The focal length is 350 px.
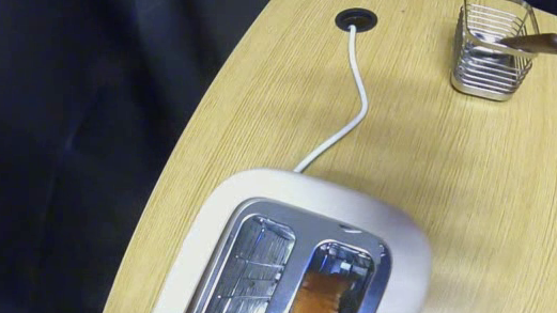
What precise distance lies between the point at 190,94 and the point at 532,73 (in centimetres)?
73.4

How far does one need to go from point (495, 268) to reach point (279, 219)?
0.748 feet

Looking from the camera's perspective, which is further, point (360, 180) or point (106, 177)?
point (106, 177)

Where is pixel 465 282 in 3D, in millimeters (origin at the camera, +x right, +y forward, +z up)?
(171, 266, -126)

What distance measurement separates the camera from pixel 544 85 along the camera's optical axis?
0.327 m

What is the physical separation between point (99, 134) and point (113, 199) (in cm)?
15.7

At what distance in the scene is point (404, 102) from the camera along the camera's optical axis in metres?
0.369

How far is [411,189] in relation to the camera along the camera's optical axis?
0.322m

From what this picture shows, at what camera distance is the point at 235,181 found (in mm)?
196

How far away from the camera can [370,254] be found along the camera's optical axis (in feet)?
0.511

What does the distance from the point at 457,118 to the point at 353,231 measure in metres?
0.254

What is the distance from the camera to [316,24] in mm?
464

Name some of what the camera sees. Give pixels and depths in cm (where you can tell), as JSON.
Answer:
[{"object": "table", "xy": [521, 197], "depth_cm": 28.5}, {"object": "metal wire holder", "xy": [492, 59]}, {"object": "toaster", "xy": [285, 283]}, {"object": "white cable", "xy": [364, 102]}, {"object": "brown handle", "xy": [538, 42], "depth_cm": 19.0}]

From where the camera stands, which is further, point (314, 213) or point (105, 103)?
point (105, 103)

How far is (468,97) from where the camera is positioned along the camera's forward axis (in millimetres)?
348

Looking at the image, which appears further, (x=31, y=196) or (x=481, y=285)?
(x=31, y=196)

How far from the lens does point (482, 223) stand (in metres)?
0.286

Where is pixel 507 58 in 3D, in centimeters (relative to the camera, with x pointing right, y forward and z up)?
(20.8, 26.7, 11.6)
